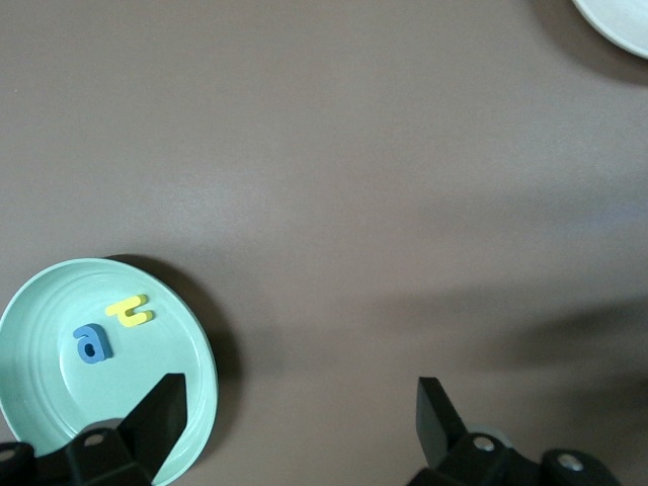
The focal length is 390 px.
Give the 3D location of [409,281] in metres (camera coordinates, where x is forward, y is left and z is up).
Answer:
(0.299, -0.063, -0.026)

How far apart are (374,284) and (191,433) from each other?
0.194m

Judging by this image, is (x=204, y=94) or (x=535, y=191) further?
(x=204, y=94)

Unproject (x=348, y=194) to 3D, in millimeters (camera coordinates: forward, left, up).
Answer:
(299, -16, 40)

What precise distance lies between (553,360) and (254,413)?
0.782 feet

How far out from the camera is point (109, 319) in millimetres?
332

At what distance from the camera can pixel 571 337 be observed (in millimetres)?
288

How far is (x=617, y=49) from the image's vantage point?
26.6cm

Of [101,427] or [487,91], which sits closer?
[101,427]

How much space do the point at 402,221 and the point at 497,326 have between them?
0.350 feet

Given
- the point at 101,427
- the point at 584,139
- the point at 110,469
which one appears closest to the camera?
the point at 110,469

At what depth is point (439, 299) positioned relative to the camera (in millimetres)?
298

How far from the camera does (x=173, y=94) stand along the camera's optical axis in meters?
0.311

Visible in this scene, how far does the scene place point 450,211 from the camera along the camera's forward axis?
0.953 feet

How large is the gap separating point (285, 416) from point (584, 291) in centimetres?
25.0

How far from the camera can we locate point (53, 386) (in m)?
0.345

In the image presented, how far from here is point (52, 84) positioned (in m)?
0.324
